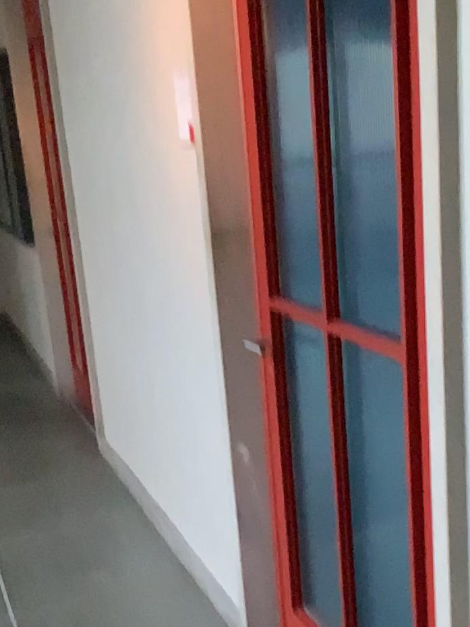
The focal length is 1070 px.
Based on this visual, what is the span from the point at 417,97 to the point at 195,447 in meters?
1.88

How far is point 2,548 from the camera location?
13.2 feet

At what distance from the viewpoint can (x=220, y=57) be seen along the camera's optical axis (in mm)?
2798

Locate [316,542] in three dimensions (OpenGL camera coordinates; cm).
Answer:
(21, -59, -269)

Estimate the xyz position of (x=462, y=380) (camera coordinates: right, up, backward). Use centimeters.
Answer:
(37, -11, -173)

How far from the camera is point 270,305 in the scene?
2839 mm

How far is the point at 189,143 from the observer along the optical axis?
296cm

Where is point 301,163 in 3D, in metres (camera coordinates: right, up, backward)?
(0.17, 0.37, -2.73)

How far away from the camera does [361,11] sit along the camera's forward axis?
361cm

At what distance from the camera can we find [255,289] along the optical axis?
2.85 metres

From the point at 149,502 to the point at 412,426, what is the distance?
2598 mm

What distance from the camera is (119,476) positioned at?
4741 mm

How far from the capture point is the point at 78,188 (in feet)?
16.4

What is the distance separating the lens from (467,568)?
1788 millimetres
